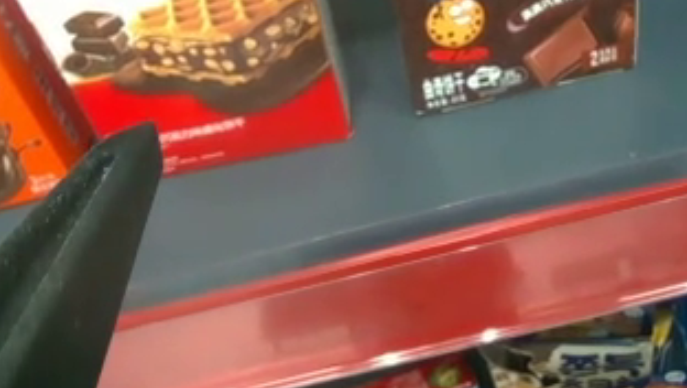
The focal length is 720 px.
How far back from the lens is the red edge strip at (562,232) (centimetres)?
23.2
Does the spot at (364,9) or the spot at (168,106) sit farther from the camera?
spot at (364,9)
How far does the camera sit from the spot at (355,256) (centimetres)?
23.9
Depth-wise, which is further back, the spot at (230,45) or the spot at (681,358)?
spot at (681,358)
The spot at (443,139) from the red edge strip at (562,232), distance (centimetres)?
5.7
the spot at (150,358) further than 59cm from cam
no
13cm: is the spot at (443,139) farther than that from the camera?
yes
